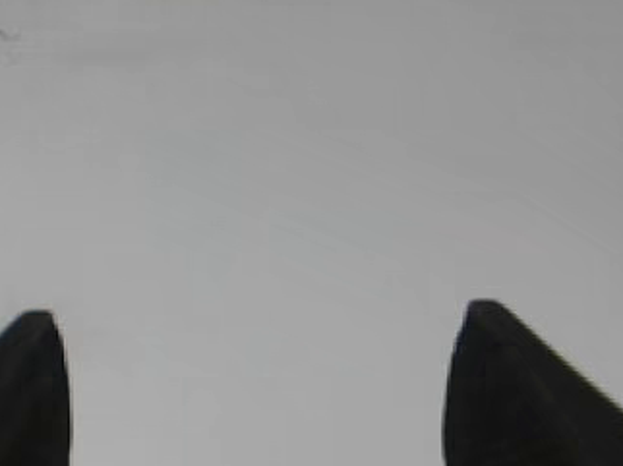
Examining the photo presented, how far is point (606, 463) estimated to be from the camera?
8.6 centimetres

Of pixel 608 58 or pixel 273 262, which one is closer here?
pixel 273 262

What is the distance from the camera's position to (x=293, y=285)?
0.366 meters

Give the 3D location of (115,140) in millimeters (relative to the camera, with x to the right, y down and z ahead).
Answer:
(-84, -40, 402)

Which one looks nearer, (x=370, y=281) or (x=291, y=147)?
(x=370, y=281)

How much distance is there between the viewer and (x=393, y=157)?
40.4 cm

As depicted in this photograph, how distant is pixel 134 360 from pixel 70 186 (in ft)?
0.280

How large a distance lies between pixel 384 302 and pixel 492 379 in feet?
0.852

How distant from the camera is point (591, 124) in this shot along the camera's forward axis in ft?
1.377

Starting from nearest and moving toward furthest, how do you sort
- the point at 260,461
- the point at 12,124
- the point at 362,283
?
the point at 260,461 < the point at 362,283 < the point at 12,124

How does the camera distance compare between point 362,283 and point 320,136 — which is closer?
point 362,283

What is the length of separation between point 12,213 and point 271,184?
10.5 cm

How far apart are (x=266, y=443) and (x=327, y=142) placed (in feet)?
0.451

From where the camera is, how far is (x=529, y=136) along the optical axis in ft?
1.360

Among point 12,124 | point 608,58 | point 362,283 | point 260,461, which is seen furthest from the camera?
point 608,58

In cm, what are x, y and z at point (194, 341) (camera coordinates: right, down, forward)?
(-4.3, 4.0, 35.0)

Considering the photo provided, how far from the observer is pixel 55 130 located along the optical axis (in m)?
0.403

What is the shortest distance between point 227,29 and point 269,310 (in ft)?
0.502

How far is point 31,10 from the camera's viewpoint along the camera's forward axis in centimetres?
44.4

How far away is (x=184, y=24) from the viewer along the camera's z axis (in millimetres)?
444

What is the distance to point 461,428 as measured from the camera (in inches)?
4.59

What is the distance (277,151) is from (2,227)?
4.59 inches

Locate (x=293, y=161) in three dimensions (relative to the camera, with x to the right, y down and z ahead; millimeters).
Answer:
(-8, -30, 400)
